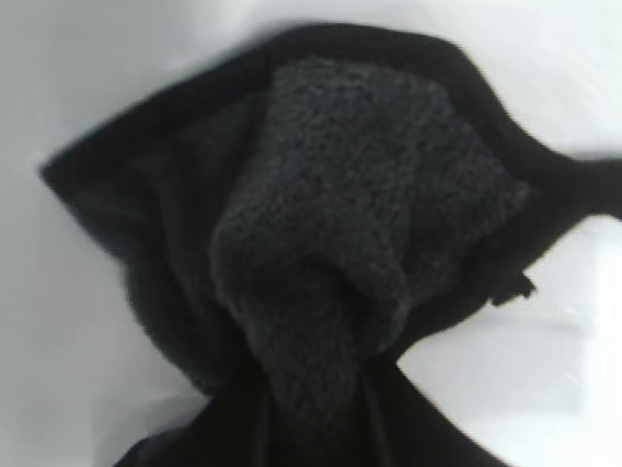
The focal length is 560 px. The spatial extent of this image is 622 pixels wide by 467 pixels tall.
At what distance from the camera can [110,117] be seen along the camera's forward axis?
0.104 meters

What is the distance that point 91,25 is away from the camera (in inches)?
3.90

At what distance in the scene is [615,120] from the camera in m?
0.102

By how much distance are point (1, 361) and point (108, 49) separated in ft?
0.205

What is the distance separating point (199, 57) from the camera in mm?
102

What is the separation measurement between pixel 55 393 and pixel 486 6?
107mm

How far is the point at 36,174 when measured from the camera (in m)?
0.105

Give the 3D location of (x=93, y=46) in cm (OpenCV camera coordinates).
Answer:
(-3.9, -3.4, 10.1)

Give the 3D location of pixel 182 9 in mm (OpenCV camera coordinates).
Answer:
(-23, -40, 100)

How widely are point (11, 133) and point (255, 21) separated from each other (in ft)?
0.163

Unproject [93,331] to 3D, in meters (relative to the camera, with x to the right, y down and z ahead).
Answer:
(-0.042, 0.019, 0.109)

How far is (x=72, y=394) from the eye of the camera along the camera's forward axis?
0.109 m

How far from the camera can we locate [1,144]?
10.4cm

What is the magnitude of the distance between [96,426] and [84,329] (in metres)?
0.019

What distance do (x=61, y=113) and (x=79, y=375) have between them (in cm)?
5.0

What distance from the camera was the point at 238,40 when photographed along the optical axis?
10.2 centimetres

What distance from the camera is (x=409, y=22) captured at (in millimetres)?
101
